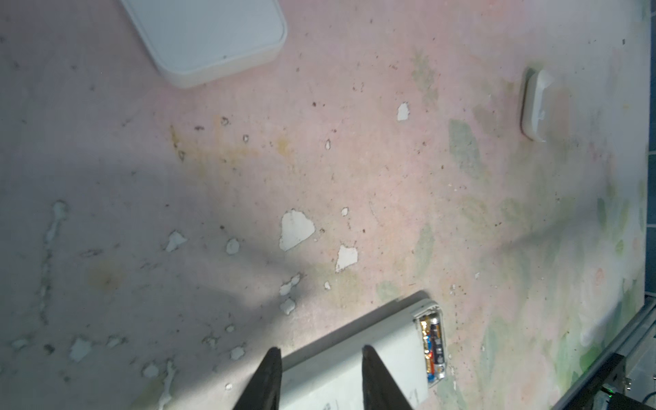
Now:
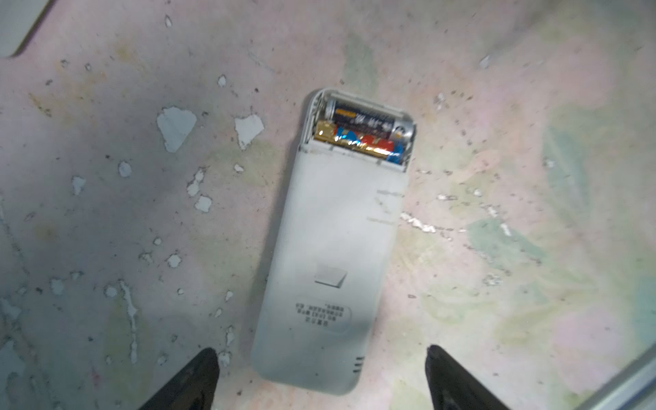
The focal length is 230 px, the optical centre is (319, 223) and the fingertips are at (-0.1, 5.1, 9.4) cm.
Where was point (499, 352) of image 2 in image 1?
out of view
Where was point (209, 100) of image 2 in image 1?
[330, 221]
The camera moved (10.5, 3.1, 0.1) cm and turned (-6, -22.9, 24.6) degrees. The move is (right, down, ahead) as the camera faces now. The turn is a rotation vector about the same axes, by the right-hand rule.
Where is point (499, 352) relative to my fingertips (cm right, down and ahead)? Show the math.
Match in image 1: out of view, so can't triangulate
Depth: about 12.9 cm
Right of the camera: about 10.2 cm
Down from the camera: about 6.7 cm
From the fingertips = (right, down, depth) - fingertips = (10.2, 6.7, 12.9) - (-0.1, 5.1, 9.4) = (10.3, 1.6, 3.5) cm
Is that point where the fingertips would close? no
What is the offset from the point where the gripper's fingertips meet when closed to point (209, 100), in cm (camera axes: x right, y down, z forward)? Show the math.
Match in image 1: (330, 221)
Lens distortion: small
Corrected for the turn = (330, 221) rotated by (6, 22.9, -24.6) degrees = (419, 170)
Disparity in x = 419 - 209 = 210 px
Pixels from centre = 419 - 319 = 100 px
Depth = (focal length * move right - pixels from centre * move ahead) / disparity = (230 * 10.5 - 100 * 0.1) / 210 = (2415 - 10) / 210 = 2405 / 210 = 11.5 cm
Right of the camera: about -5.5 cm
Down from the camera: about -5.8 cm
From the fingertips = (right, down, depth) - fingertips = (-5.5, -5.8, 11.5) - (-0.1, 5.1, 9.4) = (-5.4, -10.9, 2.1) cm
Is that point where the fingertips would close? no
